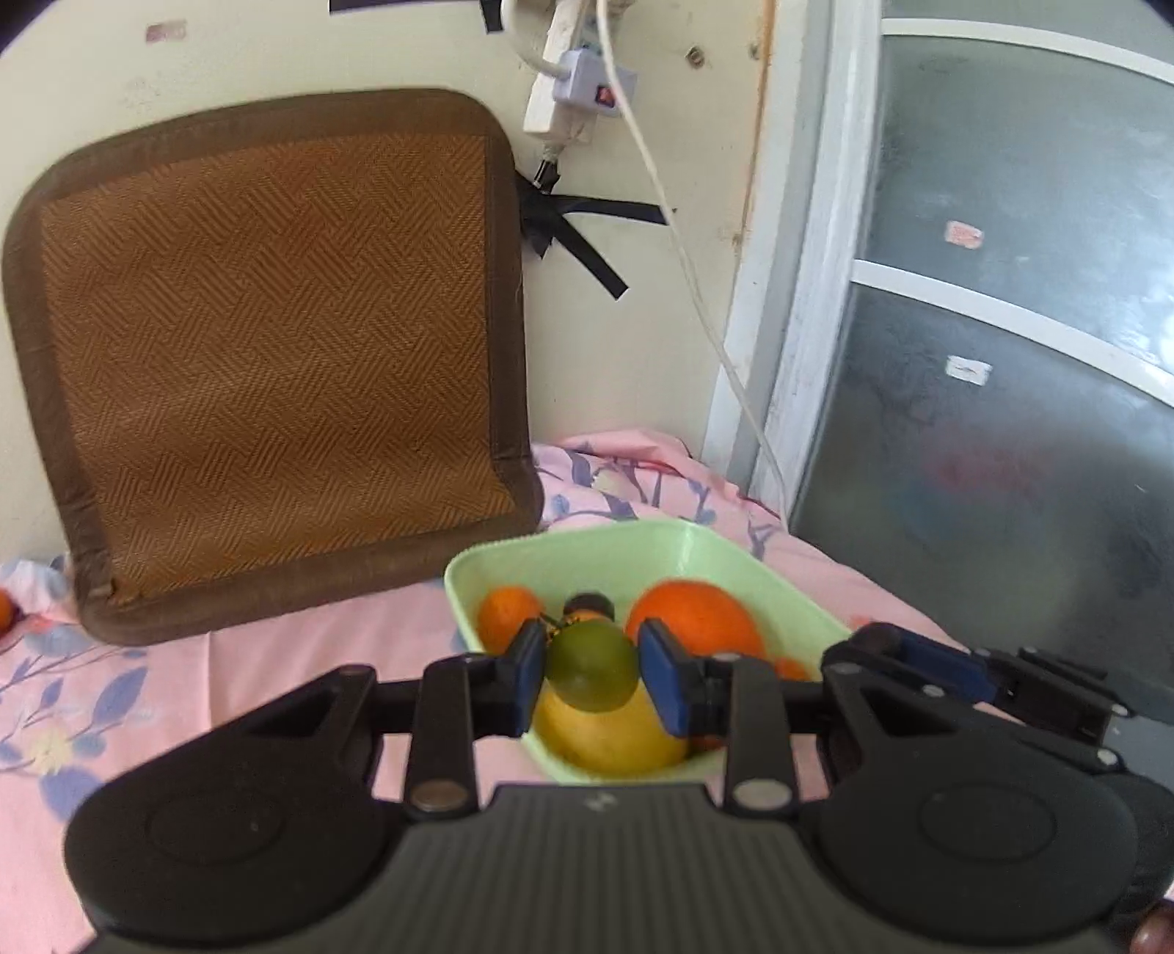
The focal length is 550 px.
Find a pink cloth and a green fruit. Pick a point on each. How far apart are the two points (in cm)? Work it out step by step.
Pink cloth: pixel (309, 646), depth: about 26.6 cm
Green fruit: pixel (593, 665), depth: about 14.6 cm
Offset across the image: about 16.4 cm
Depth offset = 26.6 - 14.6 = 12.0 cm
Straight-line distance = sqrt(offset across the image^2 + depth offset^2) = sqrt(16.4^2 + 12.0^2) = 20.3 cm
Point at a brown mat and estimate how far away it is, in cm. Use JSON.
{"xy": [272, 353], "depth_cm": 29.9}
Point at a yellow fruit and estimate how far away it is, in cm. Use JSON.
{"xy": [610, 738], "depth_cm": 18.1}
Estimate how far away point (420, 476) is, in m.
0.40
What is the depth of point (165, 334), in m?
0.25
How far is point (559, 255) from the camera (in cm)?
41.2
